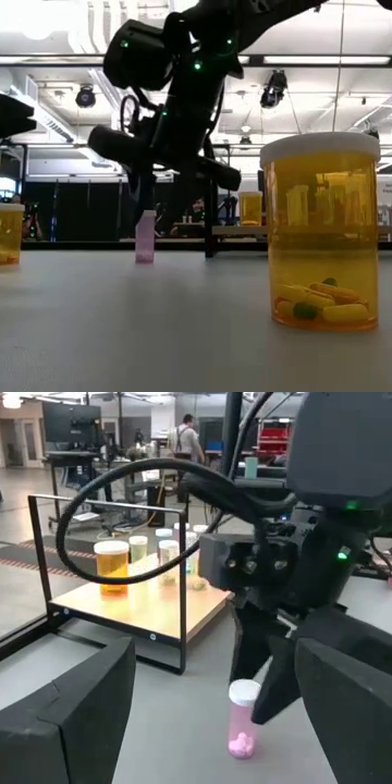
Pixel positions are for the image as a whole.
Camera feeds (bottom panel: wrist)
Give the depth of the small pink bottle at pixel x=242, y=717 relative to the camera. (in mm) 283 mm
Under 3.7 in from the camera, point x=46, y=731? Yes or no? yes
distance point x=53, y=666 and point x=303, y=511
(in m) 0.323 m
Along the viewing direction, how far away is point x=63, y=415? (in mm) 3196 mm
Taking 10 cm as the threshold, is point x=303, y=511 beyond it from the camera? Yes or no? yes
